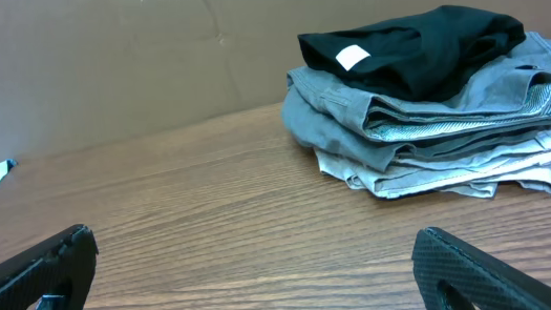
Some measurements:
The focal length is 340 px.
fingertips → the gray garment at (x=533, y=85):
324 mm
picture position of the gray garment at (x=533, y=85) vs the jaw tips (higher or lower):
higher
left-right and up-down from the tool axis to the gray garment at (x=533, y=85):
right 244 mm, then down 25 mm
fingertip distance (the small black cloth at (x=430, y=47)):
327 mm
